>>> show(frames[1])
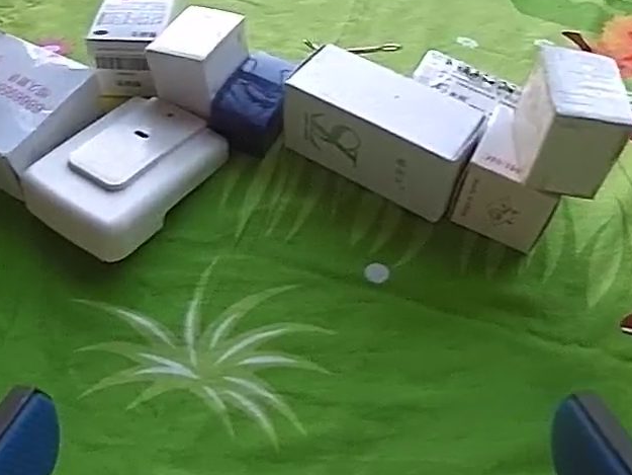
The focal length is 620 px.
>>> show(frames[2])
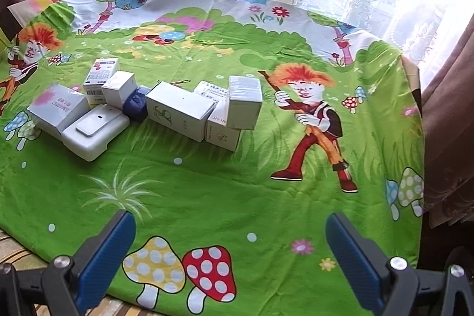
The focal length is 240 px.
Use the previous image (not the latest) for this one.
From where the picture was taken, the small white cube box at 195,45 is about 27.5cm away.
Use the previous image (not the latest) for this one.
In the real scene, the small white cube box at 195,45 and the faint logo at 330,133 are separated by 7.3cm, point to point.
